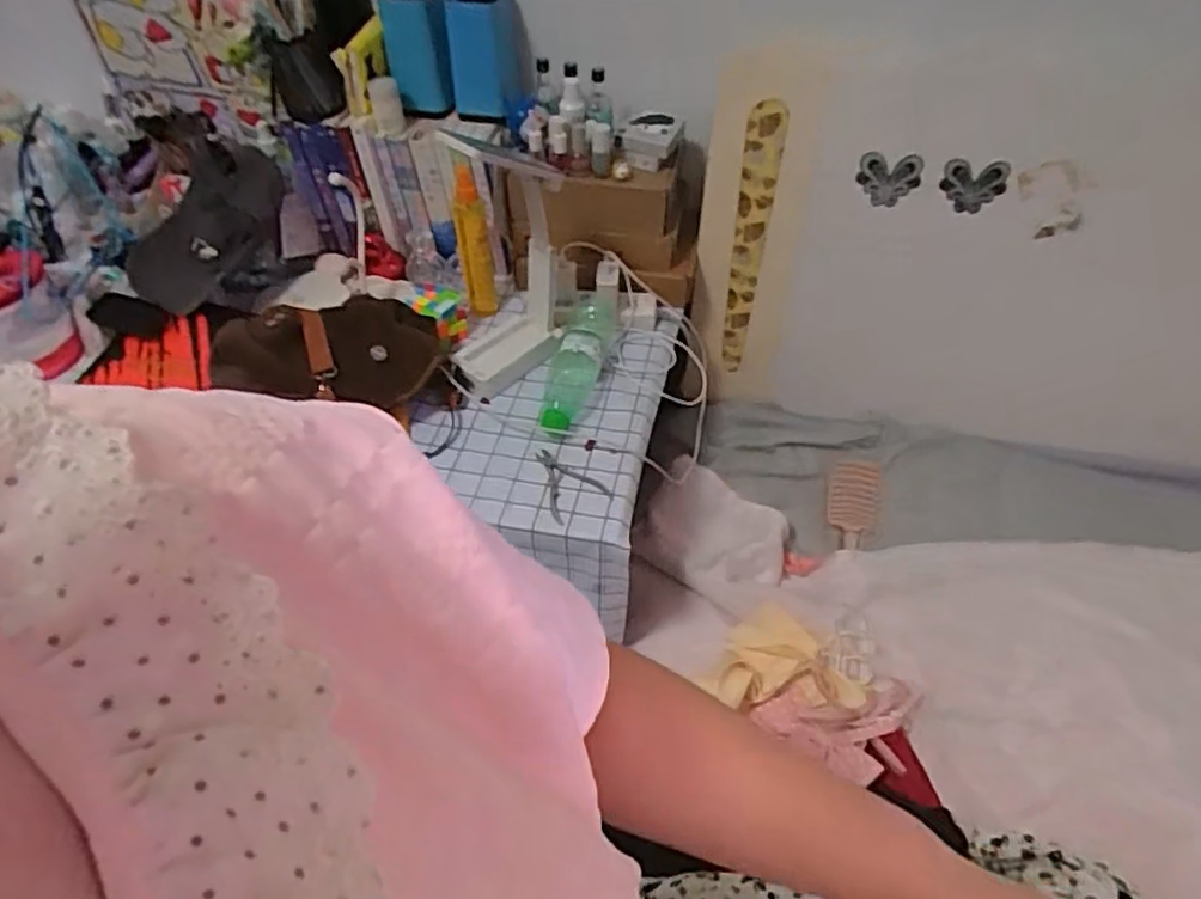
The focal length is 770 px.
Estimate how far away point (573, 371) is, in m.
0.968
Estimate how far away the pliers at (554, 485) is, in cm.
90.8
